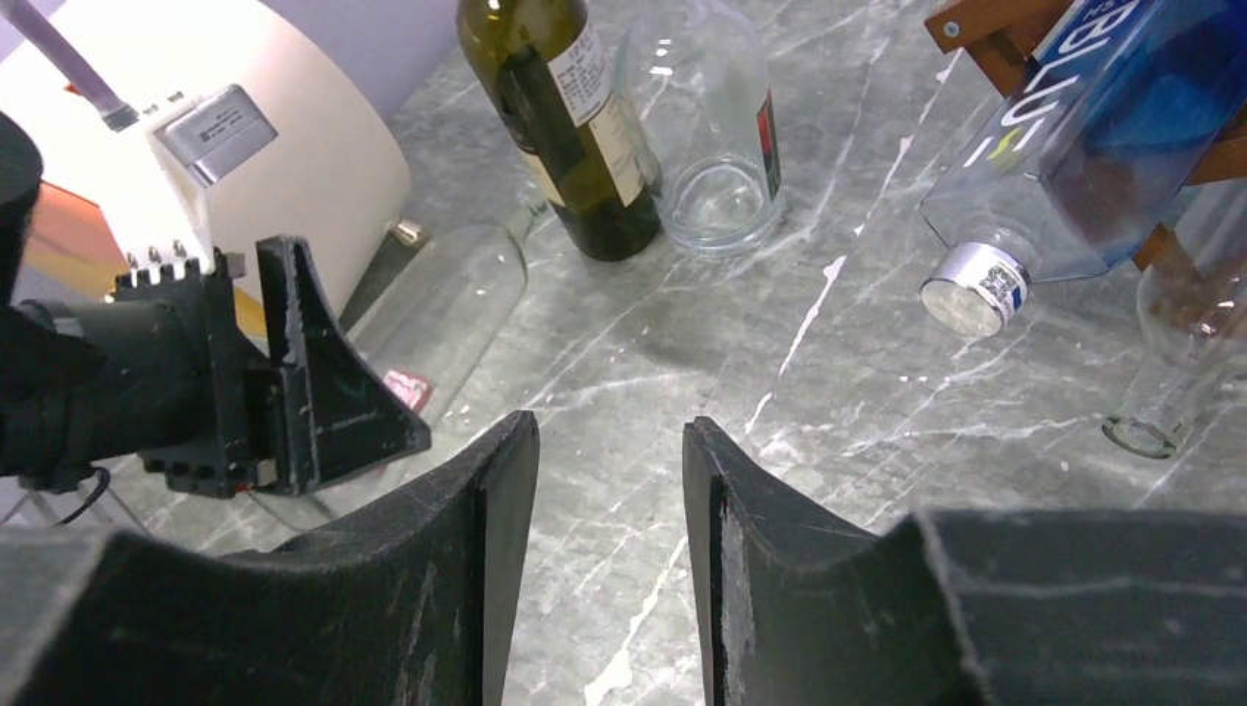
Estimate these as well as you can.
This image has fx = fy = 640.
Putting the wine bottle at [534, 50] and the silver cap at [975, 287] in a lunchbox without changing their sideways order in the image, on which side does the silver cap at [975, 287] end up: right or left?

right

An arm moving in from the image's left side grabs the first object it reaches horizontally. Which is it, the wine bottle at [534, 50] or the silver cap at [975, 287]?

the wine bottle

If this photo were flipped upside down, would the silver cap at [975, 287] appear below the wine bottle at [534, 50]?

no

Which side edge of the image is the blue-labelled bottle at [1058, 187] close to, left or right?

right

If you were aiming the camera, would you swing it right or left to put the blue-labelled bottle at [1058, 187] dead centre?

right

